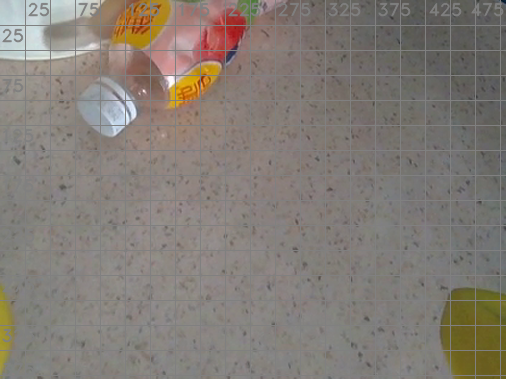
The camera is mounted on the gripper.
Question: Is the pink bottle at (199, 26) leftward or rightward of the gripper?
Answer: The answer is left.

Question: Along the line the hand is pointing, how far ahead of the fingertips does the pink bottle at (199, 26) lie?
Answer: Around 0.206 m to go.

